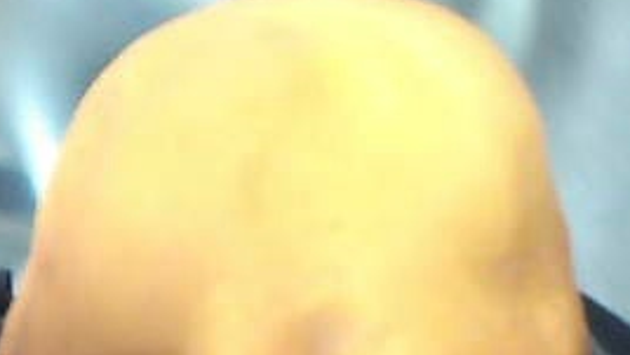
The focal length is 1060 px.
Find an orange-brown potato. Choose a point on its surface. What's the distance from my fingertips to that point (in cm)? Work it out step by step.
Where the fingertips would meet: pixel (271, 297), depth ≈ 13.4 cm
Orange-brown potato: pixel (292, 342), depth ≈ 8.1 cm
Forward = object depth - fingertip depth = 8.1 - 13.4 = -5.3 cm
Right of the fingertips ≈ 0.2 cm
Down from the fingertips ≈ -0.7 cm
Distance = √(forward² + right² + down²) = √((-5.3)² + 0.2² + (-0.7)²) = 5.3 cm
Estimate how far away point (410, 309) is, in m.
0.083
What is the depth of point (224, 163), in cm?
8.8
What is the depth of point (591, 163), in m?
0.325
